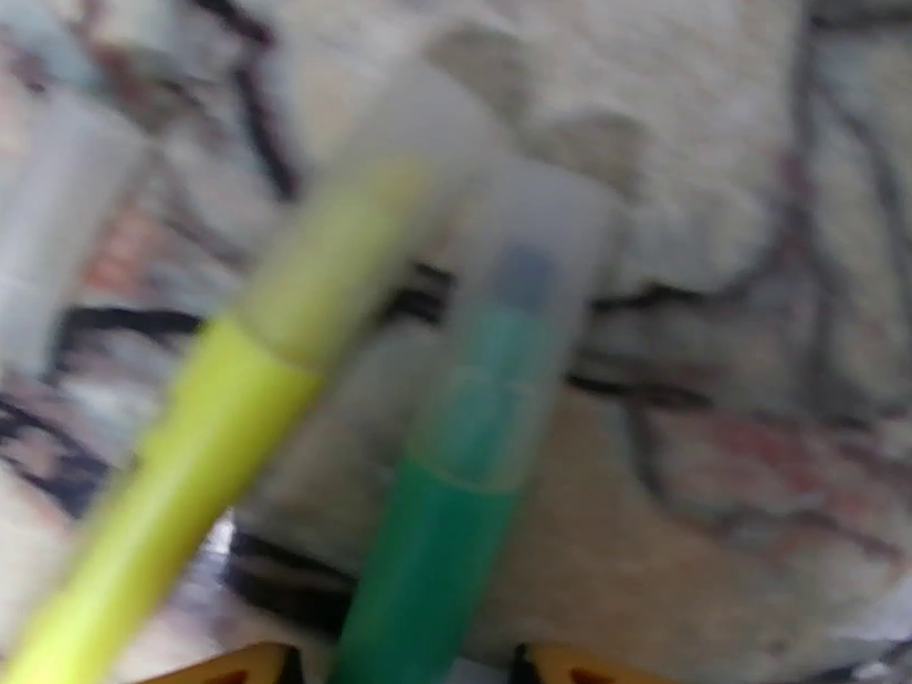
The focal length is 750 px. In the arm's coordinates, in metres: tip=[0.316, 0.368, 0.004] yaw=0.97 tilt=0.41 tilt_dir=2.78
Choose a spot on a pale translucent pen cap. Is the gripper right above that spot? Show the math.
Pale translucent pen cap: pixel (544, 222)
Spot straight below the gripper: (430, 620)
Error right in the picture ~ 0.013 m
Error up in the picture ~ 0.052 m
Picture right, in the arm's axes = (cos(yaw), sin(yaw)) = (cos(0.97), sin(0.97)) = (0.565, 0.825)
Picture up, in the arm's axes = (-sin(yaw), cos(yaw)) = (-0.825, 0.565)
Move = error right * picture right + error up * picture up = 0.013 * (0.565, 0.825) + 0.052 * (-0.825, 0.565) = (-0.036, 0.040) m
Target = tip + move = (0.316, 0.368) + (-0.036, 0.040) = (0.280, 0.408) m
Distance to move = sqrt((-0.036)**2 + 0.040**2) = 0.054 m
Lined up (within 0.02 m)? 0.054 >= 0.02, so no
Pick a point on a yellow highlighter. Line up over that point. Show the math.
Yellow highlighter: pixel (259, 364)
Spot straight below the gripper: (430, 620)
Error right in the picture ~ -0.018 m
Error up in the picture ~ 0.037 m
Picture right, in the arm's axes = (cos(yaw), sin(yaw)) = (cos(0.97), sin(0.97)) = (0.565, 0.825)
Picture up, in the arm's axes = (-sin(yaw), cos(yaw)) = (-0.825, 0.565)
Move = error right * picture right + error up * picture up = -0.018 * (0.565, 0.825) + 0.037 * (-0.825, 0.565) = (-0.041, 0.006) m
Target = tip + move = (0.316, 0.368) + (-0.041, 0.006) = (0.275, 0.374) m
Distance to move = sqrt((-0.041)**2 + 0.006**2) = 0.041 m
Already lined up (within 0.02 m)? 0.041 >= 0.02, so no
